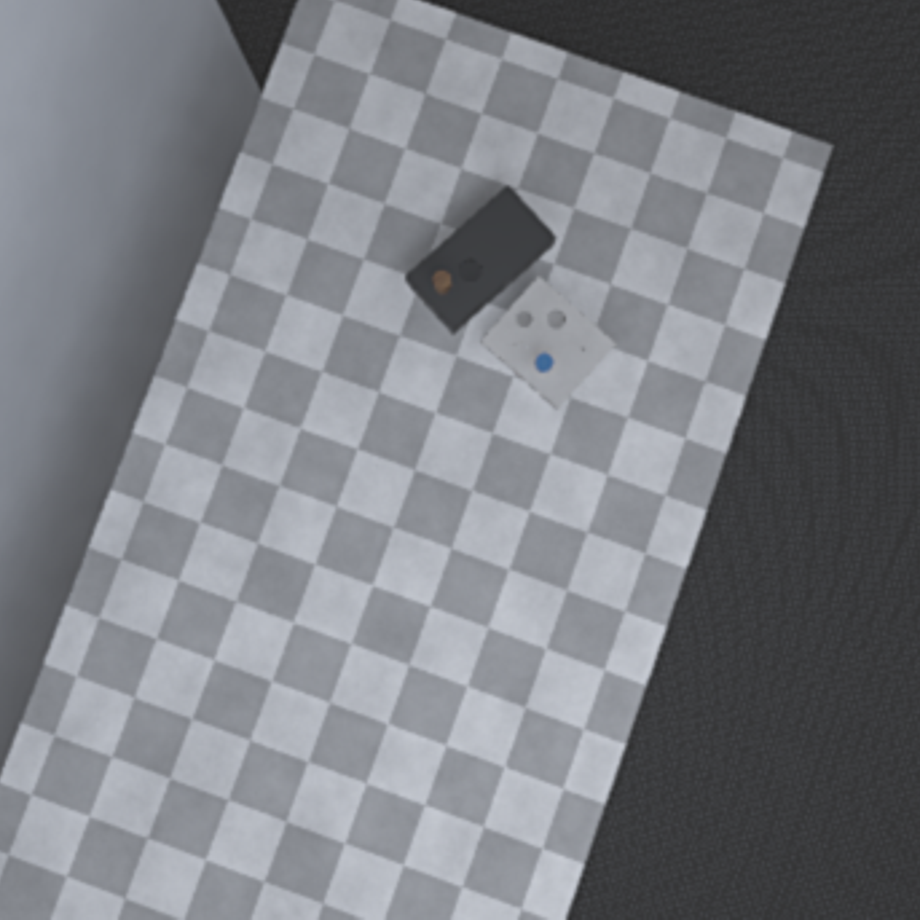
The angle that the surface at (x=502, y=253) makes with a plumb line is 90 degrees.
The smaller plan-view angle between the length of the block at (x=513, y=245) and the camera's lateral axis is 42 degrees.
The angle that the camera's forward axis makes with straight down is 3 degrees.
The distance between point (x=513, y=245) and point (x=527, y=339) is 9 cm.
